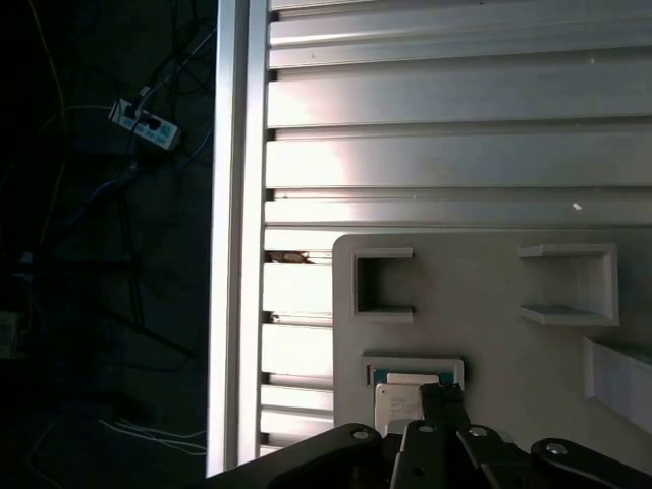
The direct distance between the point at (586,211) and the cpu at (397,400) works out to 15 centimetres.
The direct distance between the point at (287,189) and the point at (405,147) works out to 8 centimetres.
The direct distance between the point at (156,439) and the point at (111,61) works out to 112 centimetres.
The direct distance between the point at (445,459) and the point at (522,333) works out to 15 centimetres.
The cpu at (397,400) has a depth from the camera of 22 centimetres.
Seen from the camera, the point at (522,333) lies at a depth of 22 centimetres.
